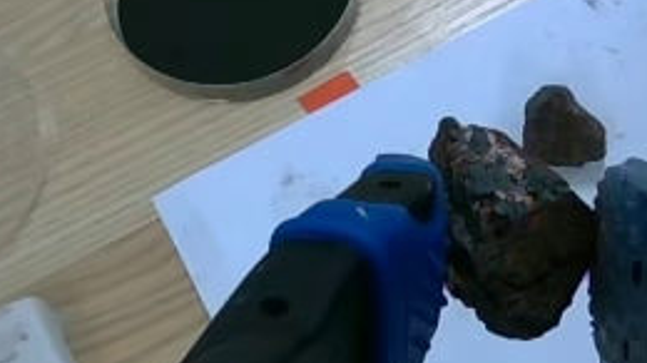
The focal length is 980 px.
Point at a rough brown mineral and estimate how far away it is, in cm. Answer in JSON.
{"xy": [518, 227], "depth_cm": 14.1}
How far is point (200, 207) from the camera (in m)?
0.317
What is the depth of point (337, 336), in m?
0.108
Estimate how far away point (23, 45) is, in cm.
33.9
